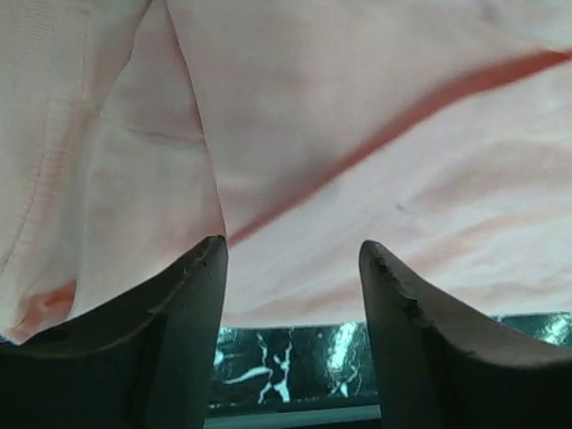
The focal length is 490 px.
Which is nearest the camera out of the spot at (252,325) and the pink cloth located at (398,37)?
the pink cloth located at (398,37)
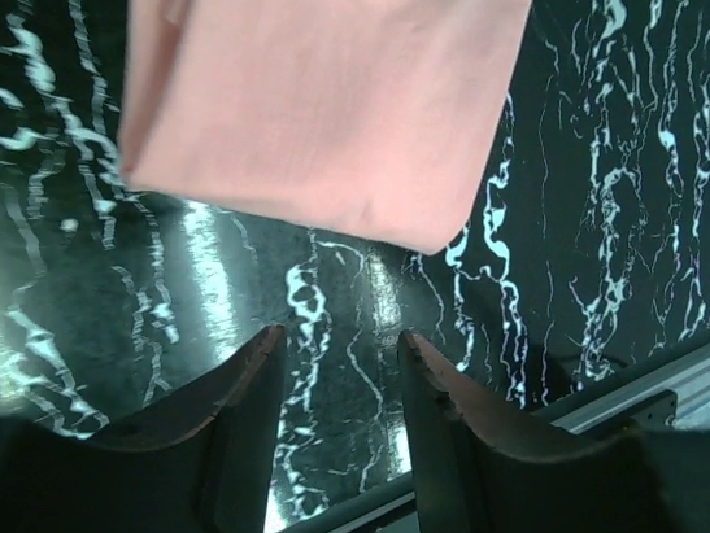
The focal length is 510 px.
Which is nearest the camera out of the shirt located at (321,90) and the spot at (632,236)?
the shirt located at (321,90)
